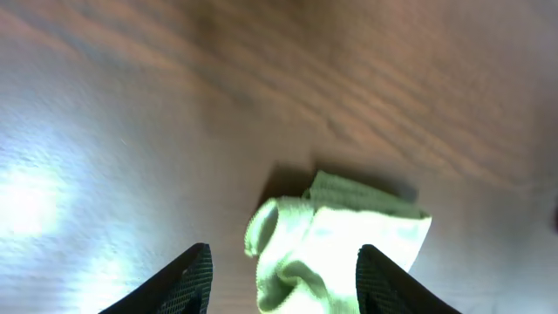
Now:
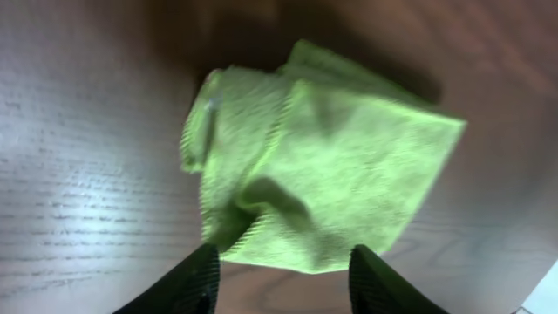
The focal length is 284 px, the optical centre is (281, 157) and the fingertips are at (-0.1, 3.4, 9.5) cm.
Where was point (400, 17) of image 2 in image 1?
[384, 151]
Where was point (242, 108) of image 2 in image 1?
[289, 222]
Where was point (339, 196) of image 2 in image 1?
[345, 272]
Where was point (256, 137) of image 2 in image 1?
[295, 237]
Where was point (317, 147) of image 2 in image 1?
[332, 242]
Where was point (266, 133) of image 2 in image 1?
[302, 236]
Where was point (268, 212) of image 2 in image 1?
[299, 283]
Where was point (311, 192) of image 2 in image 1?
[326, 270]
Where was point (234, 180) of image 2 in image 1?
[278, 261]
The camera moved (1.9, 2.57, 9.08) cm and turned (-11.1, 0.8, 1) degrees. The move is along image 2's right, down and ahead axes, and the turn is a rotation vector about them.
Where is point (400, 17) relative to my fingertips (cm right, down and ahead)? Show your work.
Same point in image 1: (384, 151)
Lens distortion: small
Corrected for the turn = (384, 151) rotated by (11.1, -0.8, -1) degrees = (381, 93)
Shift in y = 93 - 17 = 76 px
Pixels from centre = 93 - 157 = -64 px
Depth = (focal length · move down - pixels from centre · move ahead) / shift = (284 · 2.57 - (-64) · 9.08) / 76 = (729.88 - (-581.12)) / 76 = 1311 / 76 = 17.2 cm
Right of the camera = (x - centre x) · depth / focal length = (400 - 281) · 17.2 / 284 = 7.2 cm
Down from the camera = (y - centre y) · depth / focal length = (17 - 157) · 17.2 / 284 = -8.5 cm
Offset = (right, down, depth) - fingertips = (7.2, -8.5, 17.2) - (-0.1, 3.4, 9.5) = (7.3, -11.9, 7.7) cm
Is that point where the fingertips would close? no
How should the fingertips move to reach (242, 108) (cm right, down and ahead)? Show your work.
Same point in image 1: (289, 222)
Lens distortion: small
Corrected for the turn = (289, 222) rotated by (11.1, -0.8, -1) degrees = (286, 166)
Shift in y = 166 - 108 = 58 px
Pixels from centre = 166 - 157 = 9 px
Depth = (focal length · move down - pixels from centre · move ahead) / shift = (284 · 2.57 - 9 · 9.08) / 58 = (729.88 - 81.72) / 58 = 648.16 / 58 = 11.2 cm
Right of the camera = (x - centre x) · depth / focal length = (242 - 281) · 11.2 / 284 = -1.5 cm
Down from the camera = (y - centre y) · depth / focal length = (108 - 157) · 11.2 / 284 = -1.9 cm
Offset = (right, down, depth) - fingertips = (-1.5, -1.9, 11.2) - (-0.1, 3.4, 9.5) = (-1.4, -5.3, 1.7) cm
Is that point where the fingertips would close? no
